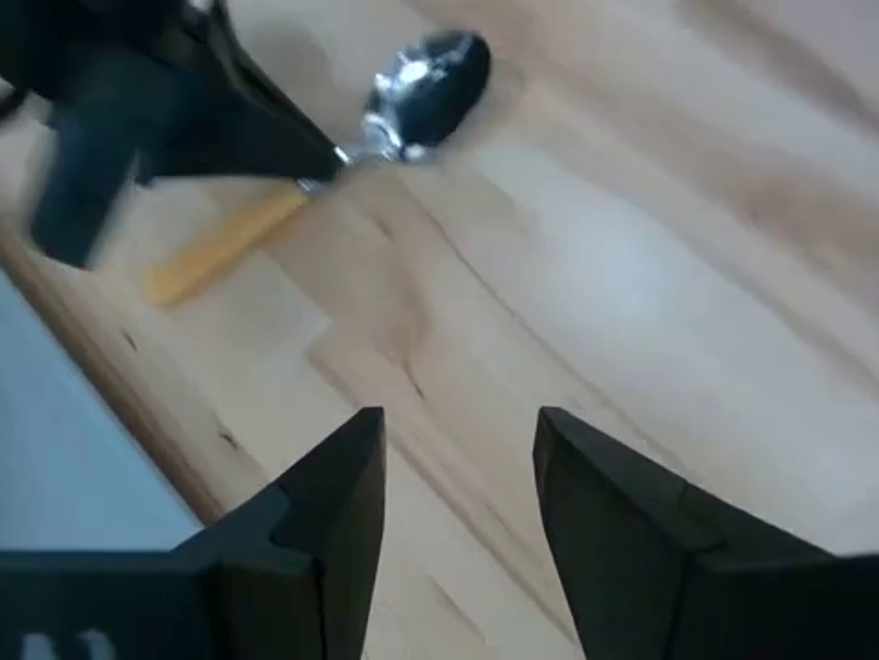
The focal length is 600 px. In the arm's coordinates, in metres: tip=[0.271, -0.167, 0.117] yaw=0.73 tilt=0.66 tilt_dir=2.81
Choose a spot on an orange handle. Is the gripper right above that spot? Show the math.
Orange handle: pixel (191, 268)
Spot straight below the gripper: (551, 446)
Offset right in the picture ≈ -0.168 m
Offset up in the picture ≈ 0.088 m
Picture right, in the arm's axes = (cos(yaw), sin(yaw)) = (cos(0.73), sin(0.73)) = (0.745, 0.667)
Picture up, in the arm's axes = (-sin(yaw), cos(yaw)) = (-0.667, 0.745)
Move = offset right × picture right + offset up × picture up = -0.168 × (0.745, 0.667) + 0.088 × (-0.667, 0.745) = (-0.184, -0.046) m
New position = tip + move = (0.271, -0.167) + (-0.184, -0.046) = (0.087, -0.213) m
Distance to move = √((-0.184)² + (-0.046)²) = 0.190 m
Lined up (within 0.02 m)? 0.190 ≥ 0.02, so no
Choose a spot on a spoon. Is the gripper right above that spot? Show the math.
Spoon: pixel (431, 83)
Spot straight below the gripper: (551, 446)
Offset right in the picture ≈ -0.037 m
Offset up in the picture ≈ 0.146 m
Picture right, in the arm's axes = (cos(yaw), sin(yaw)) = (cos(0.73), sin(0.73)) = (0.745, 0.667)
Picture up, in the arm's axes = (-sin(yaw), cos(yaw)) = (-0.667, 0.745)
Move = offset right × picture right + offset up × picture up = -0.037 × (0.745, 0.667) + 0.146 × (-0.667, 0.745) = (-0.125, 0.084) m
New position = tip + move = (0.271, -0.167) + (-0.125, 0.084) = (0.146, -0.083) m
Distance to move = √((-0.125)² + 0.084²) = 0.151 m
Lined up (within 0.02 m)? 0.151 ≥ 0.02, so no
